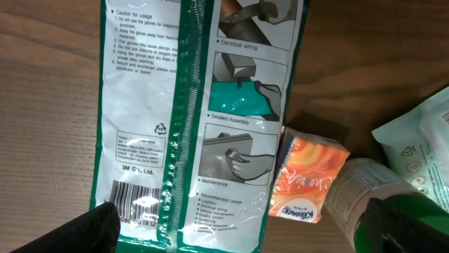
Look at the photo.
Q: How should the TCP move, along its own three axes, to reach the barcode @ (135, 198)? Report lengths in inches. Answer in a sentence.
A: The hand-frame displacement from the fingertips to the barcode @ (135, 198) is 3.0 in to the left, 1.8 in down and 2.8 in forward.
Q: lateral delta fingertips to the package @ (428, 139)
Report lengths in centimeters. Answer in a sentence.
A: Measured left/right from the fingertips, the package @ (428, 139) sits 16.1 cm to the right.
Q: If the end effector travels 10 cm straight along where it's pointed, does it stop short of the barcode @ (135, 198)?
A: Nope.
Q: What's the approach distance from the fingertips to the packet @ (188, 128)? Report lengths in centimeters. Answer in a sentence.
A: The packet @ (188, 128) lies ahead of the gripper tips, along the gripper axis, by 8.4 cm.
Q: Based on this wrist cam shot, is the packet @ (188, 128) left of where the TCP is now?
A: Yep.
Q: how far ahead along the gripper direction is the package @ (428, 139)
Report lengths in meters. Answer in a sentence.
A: Measured along the approach axis, the fingertips are short of the package @ (428, 139) by 0.113 m.
